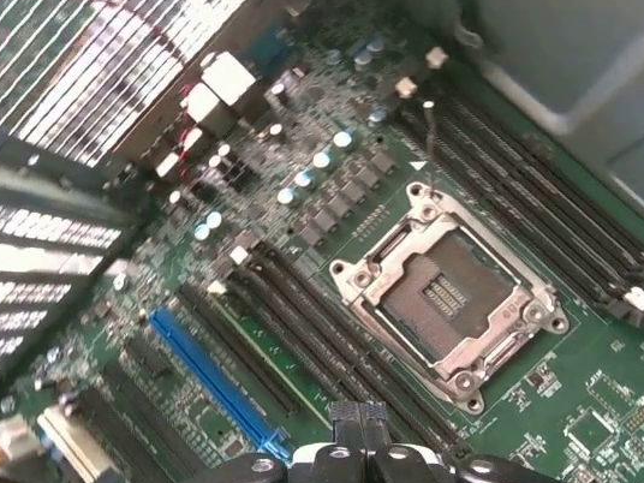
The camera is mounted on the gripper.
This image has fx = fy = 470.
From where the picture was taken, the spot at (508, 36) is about 21 cm away.
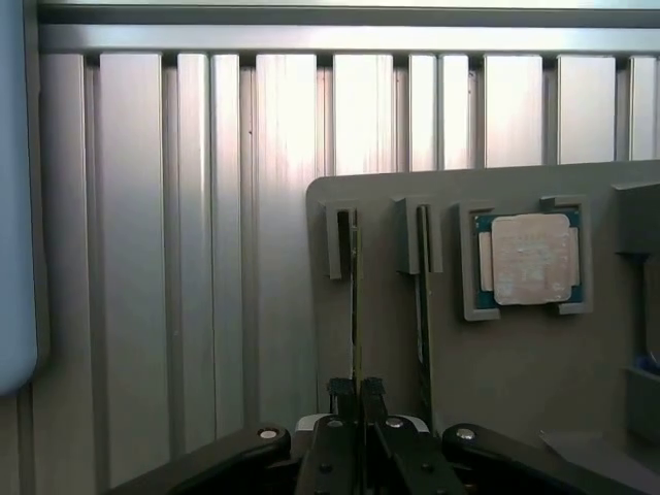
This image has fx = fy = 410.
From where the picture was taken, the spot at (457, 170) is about 21 cm away.
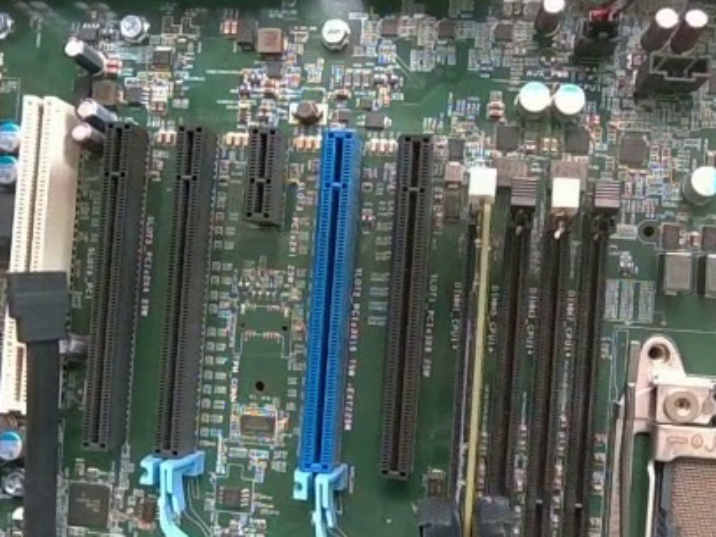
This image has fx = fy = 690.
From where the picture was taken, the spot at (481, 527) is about 13 cm away.
